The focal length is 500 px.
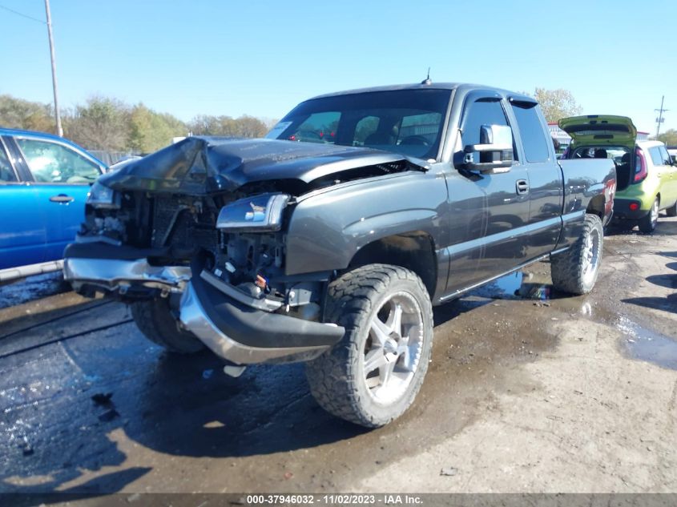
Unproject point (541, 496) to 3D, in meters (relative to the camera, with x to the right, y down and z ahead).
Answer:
(0.97, 1.17, 2.43)

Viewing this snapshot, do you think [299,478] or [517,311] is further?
[517,311]

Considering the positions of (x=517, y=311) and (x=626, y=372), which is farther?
(x=517, y=311)

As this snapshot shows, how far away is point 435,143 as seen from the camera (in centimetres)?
350

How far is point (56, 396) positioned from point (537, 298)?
4.81 metres

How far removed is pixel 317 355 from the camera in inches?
102

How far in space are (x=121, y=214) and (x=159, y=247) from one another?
1.29 ft

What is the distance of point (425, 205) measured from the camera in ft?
10.1

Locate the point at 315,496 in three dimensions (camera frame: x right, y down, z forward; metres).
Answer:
(-0.11, 1.16, 2.42)

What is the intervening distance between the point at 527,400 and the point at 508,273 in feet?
4.33

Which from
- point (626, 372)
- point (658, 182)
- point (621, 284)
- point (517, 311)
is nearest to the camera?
point (626, 372)

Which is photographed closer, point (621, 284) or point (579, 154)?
point (621, 284)

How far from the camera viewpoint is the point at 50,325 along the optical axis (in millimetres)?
4734

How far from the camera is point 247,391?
138 inches

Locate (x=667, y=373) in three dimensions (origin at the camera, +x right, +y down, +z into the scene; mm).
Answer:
(2467, 900, 3783)

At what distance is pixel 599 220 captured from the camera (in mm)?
5895

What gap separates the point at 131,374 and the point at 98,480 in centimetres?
125

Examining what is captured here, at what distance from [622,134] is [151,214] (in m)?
9.16

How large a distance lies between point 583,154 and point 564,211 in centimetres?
662

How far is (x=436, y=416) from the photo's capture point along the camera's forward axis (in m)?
3.14

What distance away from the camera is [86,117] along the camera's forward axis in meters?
38.8

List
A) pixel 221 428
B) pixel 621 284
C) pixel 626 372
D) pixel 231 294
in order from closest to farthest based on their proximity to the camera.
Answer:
1. pixel 231 294
2. pixel 221 428
3. pixel 626 372
4. pixel 621 284

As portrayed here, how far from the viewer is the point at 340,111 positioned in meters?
4.20
